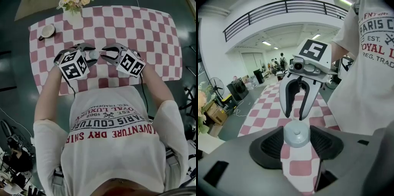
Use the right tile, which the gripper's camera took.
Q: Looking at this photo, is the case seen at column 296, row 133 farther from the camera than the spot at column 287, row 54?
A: no
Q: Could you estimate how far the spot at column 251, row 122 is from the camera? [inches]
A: 12.3
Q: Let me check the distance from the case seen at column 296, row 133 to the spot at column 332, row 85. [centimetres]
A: 267.4
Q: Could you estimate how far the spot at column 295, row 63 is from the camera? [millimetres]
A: 116
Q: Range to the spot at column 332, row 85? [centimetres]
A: 219.3
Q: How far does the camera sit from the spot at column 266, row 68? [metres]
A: 5.228
